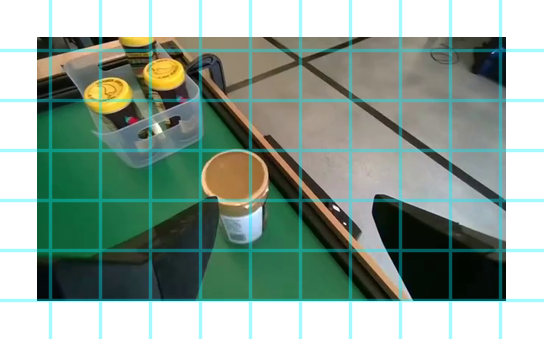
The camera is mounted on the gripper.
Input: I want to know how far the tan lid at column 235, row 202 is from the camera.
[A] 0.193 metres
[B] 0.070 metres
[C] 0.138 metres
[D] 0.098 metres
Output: A
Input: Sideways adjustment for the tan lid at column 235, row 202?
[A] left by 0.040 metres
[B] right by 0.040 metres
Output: A
